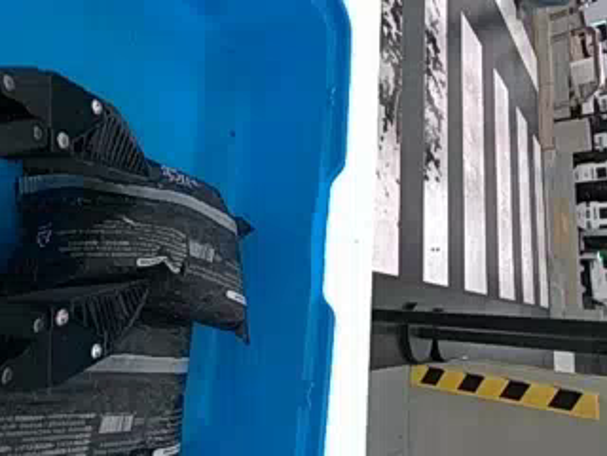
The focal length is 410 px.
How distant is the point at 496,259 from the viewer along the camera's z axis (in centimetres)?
354.0

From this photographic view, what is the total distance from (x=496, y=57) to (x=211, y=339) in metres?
4.59

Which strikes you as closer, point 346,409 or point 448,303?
point 346,409

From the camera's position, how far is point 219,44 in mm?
278

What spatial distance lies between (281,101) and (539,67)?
21.344 ft

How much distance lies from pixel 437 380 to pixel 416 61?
1.83 metres

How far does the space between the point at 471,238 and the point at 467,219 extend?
152 mm

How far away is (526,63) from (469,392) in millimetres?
4623

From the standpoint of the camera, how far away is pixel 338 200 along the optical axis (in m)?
0.39

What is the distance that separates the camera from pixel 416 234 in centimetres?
235.0

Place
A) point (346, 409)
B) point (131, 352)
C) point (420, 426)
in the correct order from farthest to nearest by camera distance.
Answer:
point (420, 426)
point (346, 409)
point (131, 352)

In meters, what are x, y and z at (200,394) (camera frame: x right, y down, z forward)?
(-0.063, 0.101, 0.247)

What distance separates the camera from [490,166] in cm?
362.6

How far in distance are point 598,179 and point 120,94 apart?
7.71 meters

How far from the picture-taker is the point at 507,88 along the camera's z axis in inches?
170.72

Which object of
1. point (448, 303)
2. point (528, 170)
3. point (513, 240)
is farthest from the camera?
point (528, 170)

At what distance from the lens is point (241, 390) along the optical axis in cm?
24.1

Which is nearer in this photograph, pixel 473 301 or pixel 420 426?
pixel 420 426

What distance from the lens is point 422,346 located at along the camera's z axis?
89.42 inches

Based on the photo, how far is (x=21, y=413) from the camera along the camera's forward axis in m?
0.16

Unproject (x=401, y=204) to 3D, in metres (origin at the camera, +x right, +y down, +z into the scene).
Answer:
(0.514, -0.126, 2.218)

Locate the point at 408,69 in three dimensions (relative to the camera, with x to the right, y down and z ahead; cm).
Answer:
(61.2, -92.9, 243.9)

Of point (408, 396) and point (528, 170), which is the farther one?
point (528, 170)
